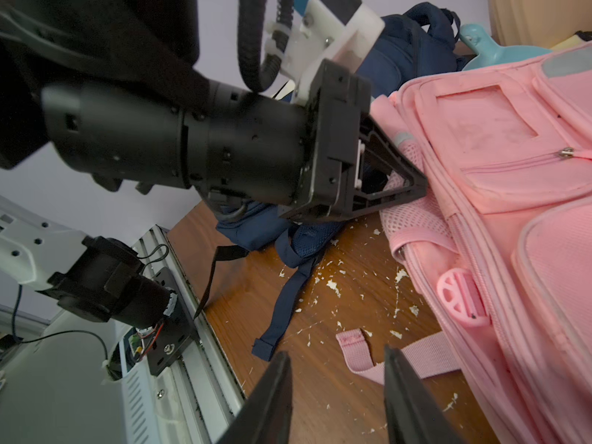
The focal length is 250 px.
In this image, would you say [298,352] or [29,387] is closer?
[298,352]

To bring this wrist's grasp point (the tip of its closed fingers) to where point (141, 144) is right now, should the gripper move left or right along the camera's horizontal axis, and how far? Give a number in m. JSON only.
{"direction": "left", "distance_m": 0.084}

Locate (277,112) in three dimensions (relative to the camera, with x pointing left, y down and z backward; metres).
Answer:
(0.009, -0.057, -0.141)

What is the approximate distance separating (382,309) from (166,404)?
301 mm

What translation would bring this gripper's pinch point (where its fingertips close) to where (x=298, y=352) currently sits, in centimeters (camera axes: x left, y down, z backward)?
(0.6, 8.9, -19.2)

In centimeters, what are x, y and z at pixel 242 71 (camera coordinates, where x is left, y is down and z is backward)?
(2.4, -6.5, -11.7)

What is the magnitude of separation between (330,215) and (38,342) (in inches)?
30.29

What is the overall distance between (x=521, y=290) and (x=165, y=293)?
42.8 centimetres

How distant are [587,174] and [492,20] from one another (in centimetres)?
36.5

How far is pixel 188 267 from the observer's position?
1.608ft

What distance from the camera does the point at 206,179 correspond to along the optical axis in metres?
0.14

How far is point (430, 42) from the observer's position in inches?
13.24

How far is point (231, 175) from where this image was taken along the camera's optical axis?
14.1 cm

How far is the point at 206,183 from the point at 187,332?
0.30m

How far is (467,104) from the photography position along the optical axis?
0.780ft

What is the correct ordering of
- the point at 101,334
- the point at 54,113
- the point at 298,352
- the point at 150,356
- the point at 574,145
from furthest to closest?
the point at 101,334 → the point at 150,356 → the point at 298,352 → the point at 574,145 → the point at 54,113

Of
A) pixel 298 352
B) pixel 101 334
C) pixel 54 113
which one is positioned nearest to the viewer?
pixel 54 113

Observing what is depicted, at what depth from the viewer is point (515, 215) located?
170 millimetres

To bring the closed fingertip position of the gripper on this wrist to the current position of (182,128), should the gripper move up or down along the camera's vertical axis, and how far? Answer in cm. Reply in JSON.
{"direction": "up", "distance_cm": 9.4}

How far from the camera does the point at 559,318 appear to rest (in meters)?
0.13

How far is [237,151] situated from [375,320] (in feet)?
0.72

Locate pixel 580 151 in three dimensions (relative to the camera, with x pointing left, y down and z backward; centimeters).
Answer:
(-22.0, -5.1, -17.1)

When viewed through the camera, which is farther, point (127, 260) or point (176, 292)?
point (176, 292)

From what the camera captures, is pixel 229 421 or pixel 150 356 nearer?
pixel 229 421

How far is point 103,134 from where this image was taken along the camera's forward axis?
0.413 feet

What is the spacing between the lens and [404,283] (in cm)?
26.6

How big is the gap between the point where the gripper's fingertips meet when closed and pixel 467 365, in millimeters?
106
